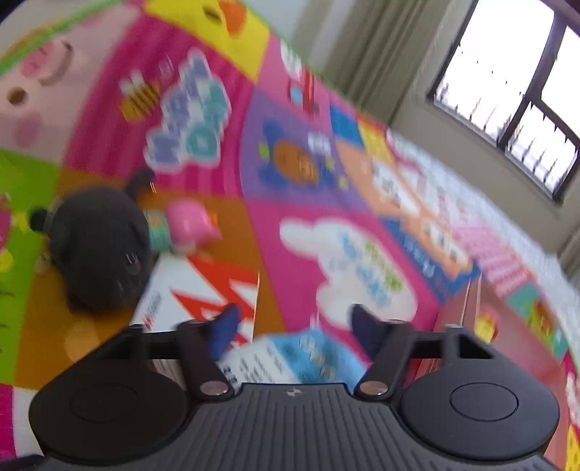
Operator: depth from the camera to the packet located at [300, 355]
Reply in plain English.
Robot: The distance from the camera to the packet located at [300, 355] comes out to 0.137 metres.
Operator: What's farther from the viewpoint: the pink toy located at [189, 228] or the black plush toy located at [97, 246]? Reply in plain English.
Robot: Ranking the pink toy located at [189, 228] and the black plush toy located at [97, 246] by depth, the farther comes out as the pink toy.
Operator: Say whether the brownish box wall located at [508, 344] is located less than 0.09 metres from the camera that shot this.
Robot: no
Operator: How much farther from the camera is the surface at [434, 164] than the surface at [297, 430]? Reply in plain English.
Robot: Along the optical axis, the surface at [434, 164] lies beyond the surface at [297, 430] by 0.940 metres.
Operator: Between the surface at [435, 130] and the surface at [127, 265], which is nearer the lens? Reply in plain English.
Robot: Weighing the surface at [127, 265] against the surface at [435, 130] for camera distance, the nearer is the surface at [127, 265].
